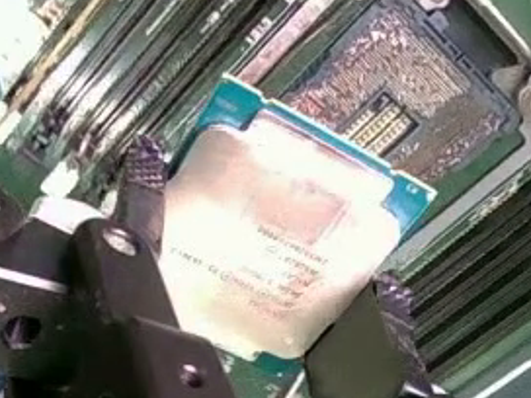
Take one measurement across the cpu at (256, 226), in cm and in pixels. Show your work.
Actual size ≈ 4.3 cm
Endpoints: (170, 177), (361, 287)
Size in pixels = sqrt((361 - 170)^2 + (287 - 177)^2) = 220 px
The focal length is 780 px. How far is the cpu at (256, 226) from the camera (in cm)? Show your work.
Distance = focal length * actual size / size in pixels = 780 * 4.3 / 220 = 15.2 cm
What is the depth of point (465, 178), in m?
0.216
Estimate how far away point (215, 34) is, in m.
0.194
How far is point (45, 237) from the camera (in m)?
0.113
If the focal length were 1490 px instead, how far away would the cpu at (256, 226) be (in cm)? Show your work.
Distance = focal length * actual size / size in pixels = 1490 * 4.3 / 220 = 29.1 cm
